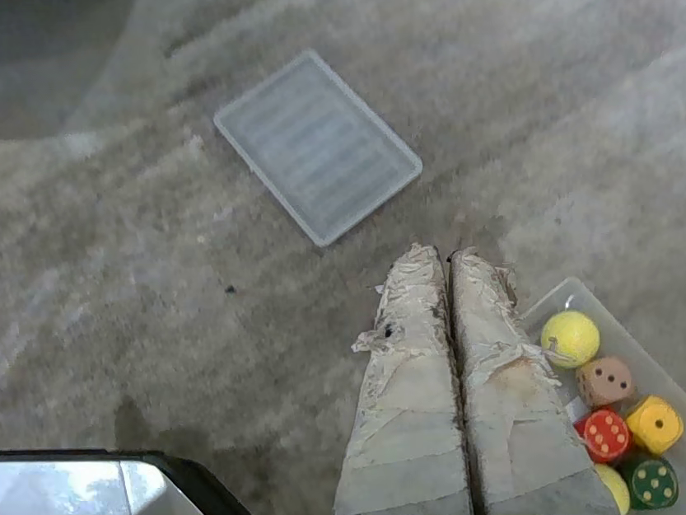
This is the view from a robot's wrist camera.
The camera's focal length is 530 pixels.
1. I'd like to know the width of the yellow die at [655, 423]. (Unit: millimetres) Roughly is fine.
About 53 millimeters.
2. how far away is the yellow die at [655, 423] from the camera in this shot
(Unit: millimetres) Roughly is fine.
About 570 millimeters from the camera.
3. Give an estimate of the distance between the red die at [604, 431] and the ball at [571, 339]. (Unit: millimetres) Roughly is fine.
Somewhere around 105 millimeters.
